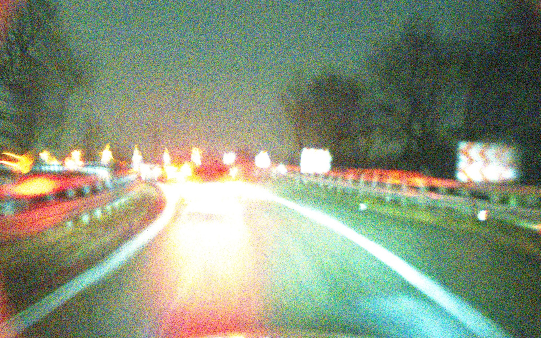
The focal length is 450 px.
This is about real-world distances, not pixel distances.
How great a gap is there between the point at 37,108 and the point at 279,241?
20323 mm

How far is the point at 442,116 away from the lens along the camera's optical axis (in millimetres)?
29423

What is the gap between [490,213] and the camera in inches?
403

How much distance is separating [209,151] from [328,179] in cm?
2357

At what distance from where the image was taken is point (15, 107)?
995 inches

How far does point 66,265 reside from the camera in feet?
23.1

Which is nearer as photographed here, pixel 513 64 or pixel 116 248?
pixel 116 248

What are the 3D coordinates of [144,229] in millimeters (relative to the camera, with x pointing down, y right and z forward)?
(1465, -3157, 11042)

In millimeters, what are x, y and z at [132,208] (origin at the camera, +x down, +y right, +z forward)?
(1377, -4882, 15613)

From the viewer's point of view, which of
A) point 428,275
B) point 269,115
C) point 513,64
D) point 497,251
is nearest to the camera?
point 428,275

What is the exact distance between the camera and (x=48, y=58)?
27520 millimetres

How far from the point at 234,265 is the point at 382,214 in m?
7.99

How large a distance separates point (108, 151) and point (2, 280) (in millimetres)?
64175

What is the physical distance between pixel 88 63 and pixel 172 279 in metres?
25.7

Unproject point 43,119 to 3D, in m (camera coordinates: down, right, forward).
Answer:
(-2.66, -13.91, 27.38)

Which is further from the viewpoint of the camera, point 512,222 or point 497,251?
point 512,222

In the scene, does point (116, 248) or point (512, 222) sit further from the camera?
point (512, 222)

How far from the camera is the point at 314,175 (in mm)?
28138

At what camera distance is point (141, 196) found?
66.9 feet

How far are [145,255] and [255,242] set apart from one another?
90.0 inches

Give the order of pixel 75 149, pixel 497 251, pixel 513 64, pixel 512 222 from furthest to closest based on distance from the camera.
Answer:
1. pixel 75 149
2. pixel 513 64
3. pixel 512 222
4. pixel 497 251

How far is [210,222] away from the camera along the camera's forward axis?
12474 millimetres

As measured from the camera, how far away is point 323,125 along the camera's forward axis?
28.1 meters
